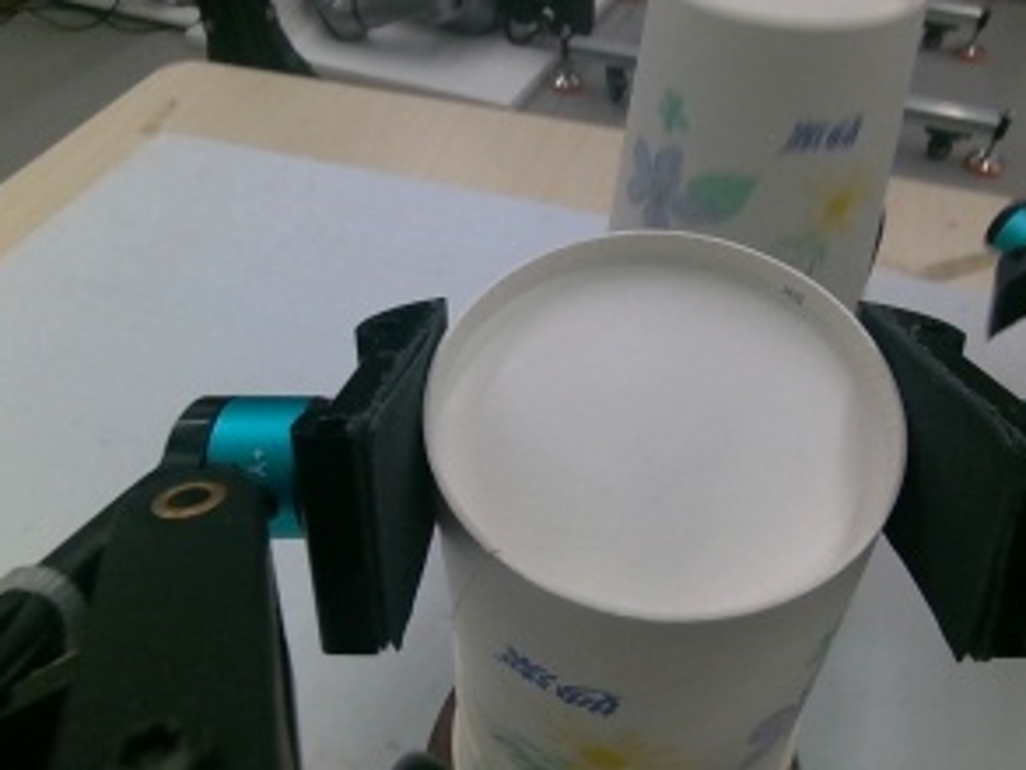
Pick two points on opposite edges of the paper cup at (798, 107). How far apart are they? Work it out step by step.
True span ≈ 5.3 cm
Opposite edges: (636, 74), (897, 128)
Span in the image = √((897 - 636)² + (128 - 74)²) = 267 px
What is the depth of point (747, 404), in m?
0.088
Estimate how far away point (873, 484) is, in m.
0.082
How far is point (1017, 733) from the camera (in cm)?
23.5
